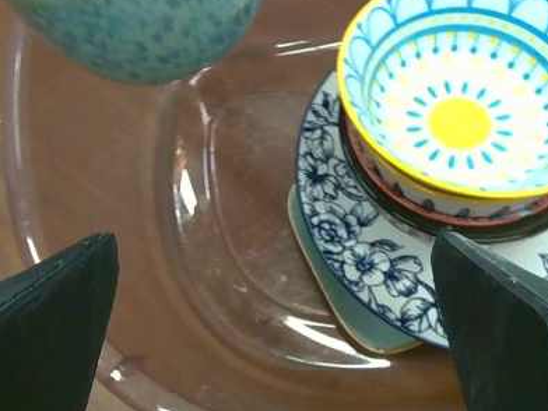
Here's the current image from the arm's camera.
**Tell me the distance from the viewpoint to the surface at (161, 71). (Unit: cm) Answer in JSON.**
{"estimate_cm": 21.8}

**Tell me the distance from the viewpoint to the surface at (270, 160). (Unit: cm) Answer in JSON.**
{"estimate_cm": 41.5}

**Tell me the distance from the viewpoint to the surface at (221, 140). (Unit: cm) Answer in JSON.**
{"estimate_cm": 42.5}

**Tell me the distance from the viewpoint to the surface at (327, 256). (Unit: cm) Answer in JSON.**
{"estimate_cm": 30.3}

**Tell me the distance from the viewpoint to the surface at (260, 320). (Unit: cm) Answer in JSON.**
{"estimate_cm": 37.9}

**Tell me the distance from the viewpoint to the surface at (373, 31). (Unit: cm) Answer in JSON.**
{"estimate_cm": 25.6}

